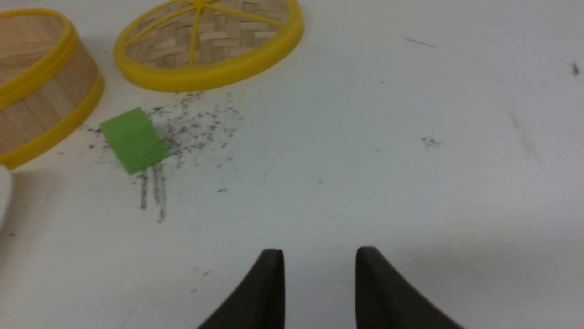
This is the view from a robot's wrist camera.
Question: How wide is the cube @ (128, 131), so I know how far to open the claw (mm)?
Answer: 34 mm

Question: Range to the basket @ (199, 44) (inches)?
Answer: 16.8 in

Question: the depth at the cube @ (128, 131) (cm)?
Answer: 31.8 cm

